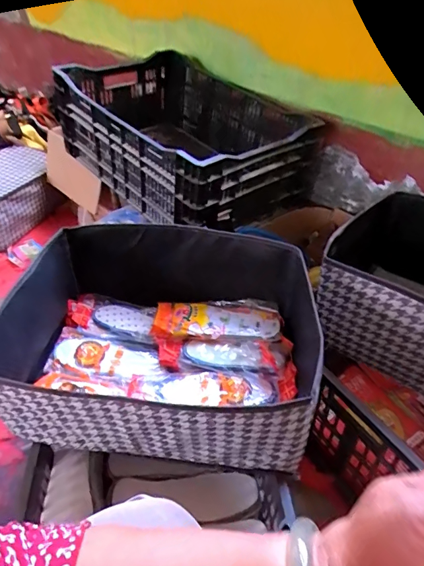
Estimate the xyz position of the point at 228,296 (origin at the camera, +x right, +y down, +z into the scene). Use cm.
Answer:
(3.0, 2.5, 75.8)

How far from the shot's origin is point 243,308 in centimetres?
74.5

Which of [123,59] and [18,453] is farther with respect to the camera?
[123,59]

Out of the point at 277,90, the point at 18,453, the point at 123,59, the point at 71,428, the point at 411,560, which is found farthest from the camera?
the point at 123,59

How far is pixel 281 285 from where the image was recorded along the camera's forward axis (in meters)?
0.72

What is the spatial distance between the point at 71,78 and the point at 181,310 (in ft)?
2.29

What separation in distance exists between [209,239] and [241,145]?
576 mm

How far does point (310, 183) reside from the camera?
1.09 metres

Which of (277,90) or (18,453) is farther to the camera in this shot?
(277,90)

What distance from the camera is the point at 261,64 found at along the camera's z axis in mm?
1046

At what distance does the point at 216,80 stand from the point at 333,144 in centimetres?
38.3

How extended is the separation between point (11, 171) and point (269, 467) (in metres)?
1.28

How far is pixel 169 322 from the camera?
71.6 centimetres

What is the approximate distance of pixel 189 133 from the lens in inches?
51.58

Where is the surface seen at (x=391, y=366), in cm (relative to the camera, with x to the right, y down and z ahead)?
(28.9, 13.5, 66.2)

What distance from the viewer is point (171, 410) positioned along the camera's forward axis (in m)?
0.44

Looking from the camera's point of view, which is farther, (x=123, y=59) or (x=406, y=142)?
(x=123, y=59)

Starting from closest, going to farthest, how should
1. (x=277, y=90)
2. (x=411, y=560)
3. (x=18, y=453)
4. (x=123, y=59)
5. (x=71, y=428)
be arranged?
1. (x=411, y=560)
2. (x=71, y=428)
3. (x=18, y=453)
4. (x=277, y=90)
5. (x=123, y=59)

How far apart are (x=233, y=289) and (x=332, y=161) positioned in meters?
0.52

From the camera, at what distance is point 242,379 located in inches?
25.50

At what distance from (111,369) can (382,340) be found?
0.43 metres

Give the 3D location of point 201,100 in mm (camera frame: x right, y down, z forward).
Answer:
(-31, -550, 1238)

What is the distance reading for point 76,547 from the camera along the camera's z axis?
0.26 metres
